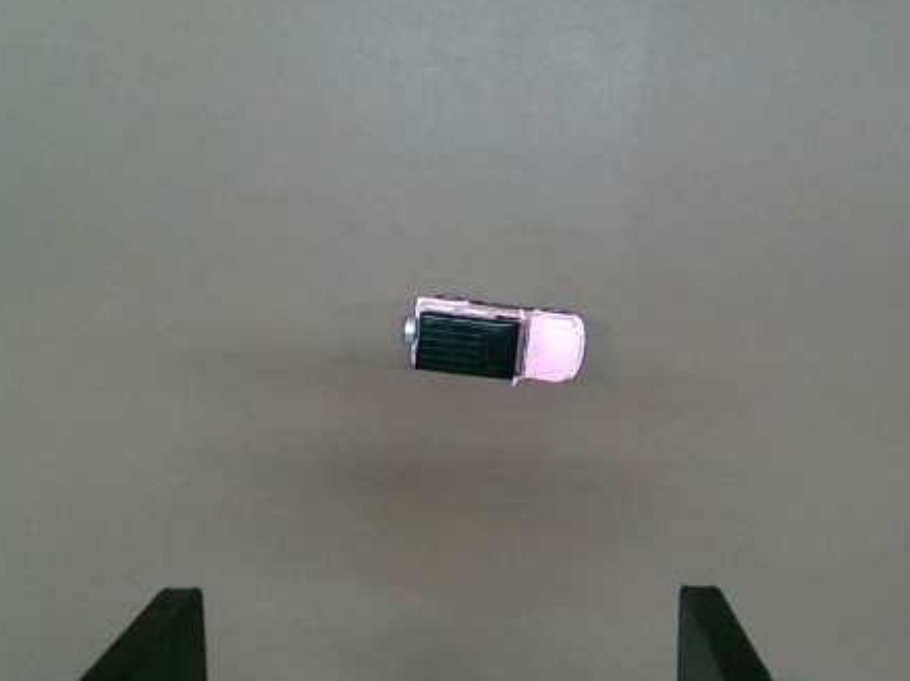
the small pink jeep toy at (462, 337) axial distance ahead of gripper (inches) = 16.0
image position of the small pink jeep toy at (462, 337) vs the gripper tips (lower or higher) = higher
